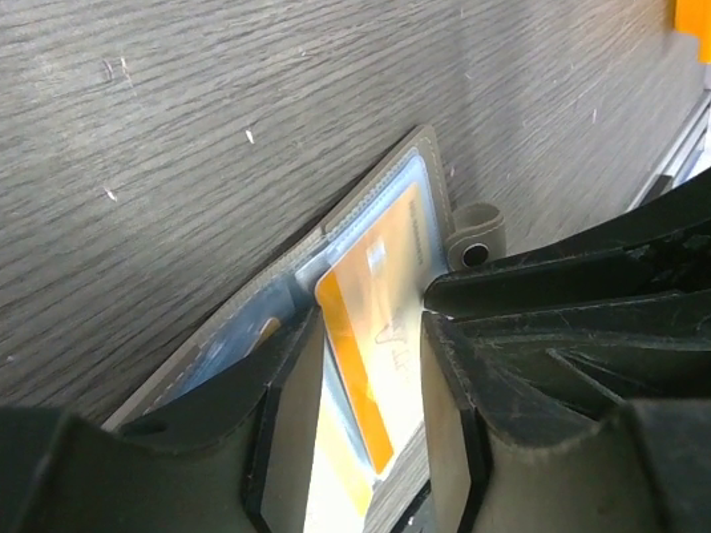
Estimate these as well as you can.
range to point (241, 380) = 96 millimeters
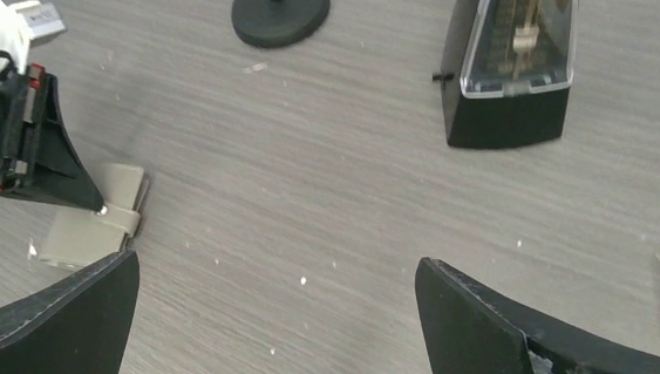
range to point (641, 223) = 404 millimeters
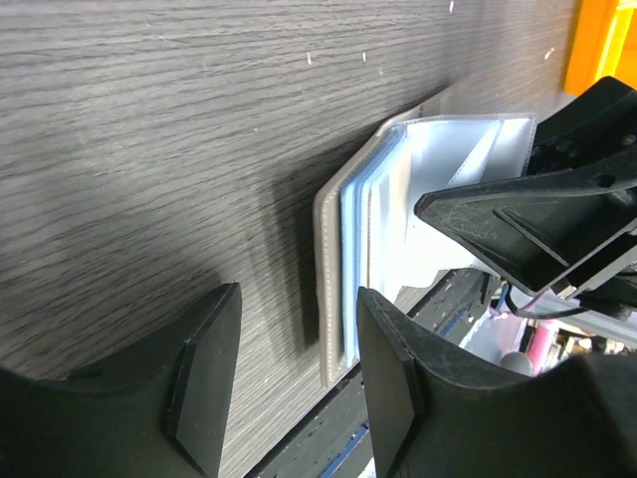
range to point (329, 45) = 154 millimeters
